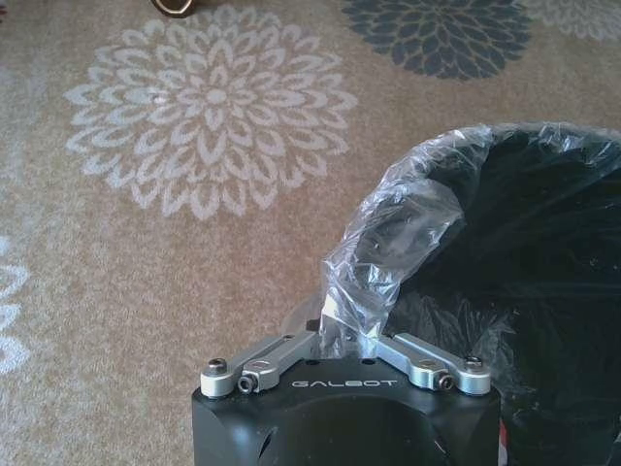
depth from camera for the spot at pixel (563, 51)
(in millimetres) Reply in plain English.

In camera coordinates, the spot at pixel (563, 51) has a depth of 733mm.

depth from camera for the spot at pixel (426, 47)
(in millimetres) Reply in plain English.

In camera coordinates, the spot at pixel (426, 47) has a depth of 707mm.

depth from camera for the spot at pixel (71, 130)
(in millimetres) Reply in plain English.

In camera coordinates, the spot at pixel (71, 130) has a depth of 568mm.

depth from camera for the spot at pixel (183, 52)
(in millimetres) Reply in plain English.

In camera coordinates, the spot at pixel (183, 52) has a depth of 651mm.

